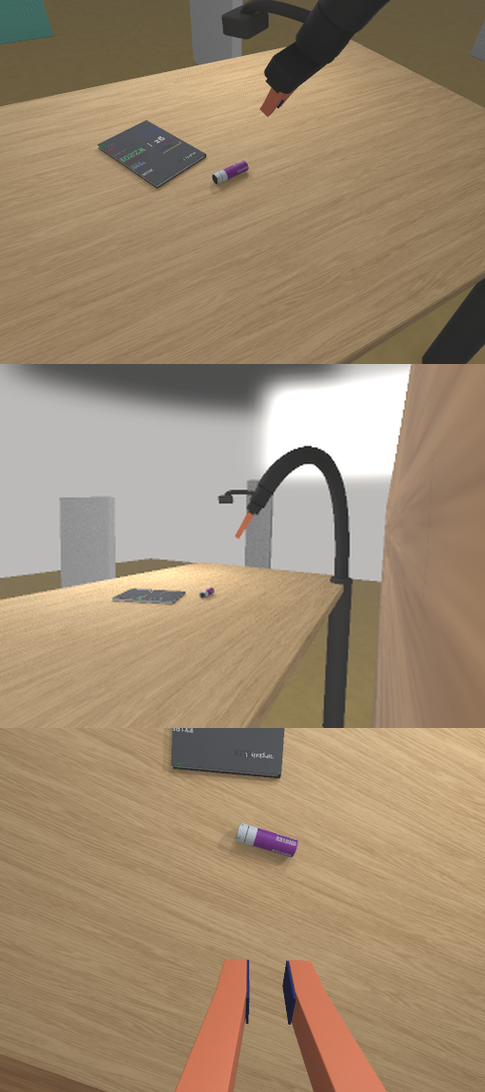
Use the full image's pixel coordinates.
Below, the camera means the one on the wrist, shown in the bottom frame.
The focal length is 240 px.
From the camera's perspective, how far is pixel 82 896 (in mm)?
285

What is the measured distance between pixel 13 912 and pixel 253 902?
11.20 inches

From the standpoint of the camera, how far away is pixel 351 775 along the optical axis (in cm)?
29.1

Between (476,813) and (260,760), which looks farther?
(476,813)

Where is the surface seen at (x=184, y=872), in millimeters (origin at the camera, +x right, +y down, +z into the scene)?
(-70, -46, 289)

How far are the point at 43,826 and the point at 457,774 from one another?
19.84 inches

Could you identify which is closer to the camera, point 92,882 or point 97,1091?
point 92,882

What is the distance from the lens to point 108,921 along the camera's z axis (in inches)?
11.38

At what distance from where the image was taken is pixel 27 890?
0.281 meters

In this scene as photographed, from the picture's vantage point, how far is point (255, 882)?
0.295m

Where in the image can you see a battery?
(266, 840)

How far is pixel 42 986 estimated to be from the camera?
0.954 feet

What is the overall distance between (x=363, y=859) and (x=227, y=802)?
182 millimetres

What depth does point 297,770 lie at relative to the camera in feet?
0.942

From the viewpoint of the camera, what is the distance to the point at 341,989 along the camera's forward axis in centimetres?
31.2

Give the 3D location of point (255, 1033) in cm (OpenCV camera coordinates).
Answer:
(1.8, 16.0, 31.0)

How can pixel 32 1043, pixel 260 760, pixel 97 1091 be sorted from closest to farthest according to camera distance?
pixel 260 760 → pixel 32 1043 → pixel 97 1091

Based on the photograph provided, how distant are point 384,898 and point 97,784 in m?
0.374
